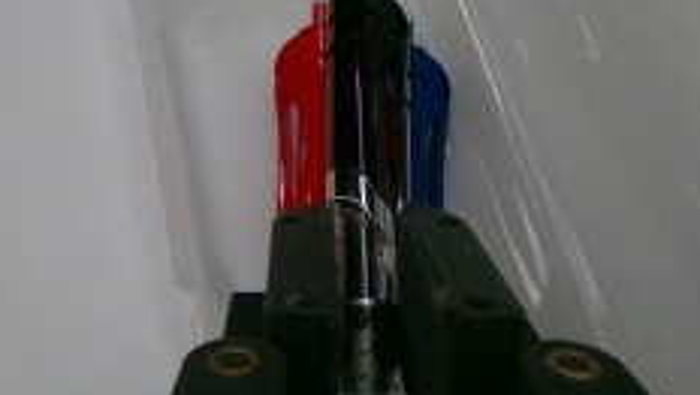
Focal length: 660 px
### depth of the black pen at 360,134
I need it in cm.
10.2

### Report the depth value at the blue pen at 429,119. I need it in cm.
14.7

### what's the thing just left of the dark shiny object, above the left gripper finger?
It's a glossy red plastic item that looks like a pen.

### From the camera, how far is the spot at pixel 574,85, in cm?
16.3

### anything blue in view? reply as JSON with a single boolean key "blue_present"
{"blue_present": true}

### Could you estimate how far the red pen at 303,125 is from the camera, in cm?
12.8

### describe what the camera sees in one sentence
A black two-fingered gripper is around a shiny black and silver pen-like object, with glossy red and blue pen-like items on either side and clear plastic around them on a pale surface.

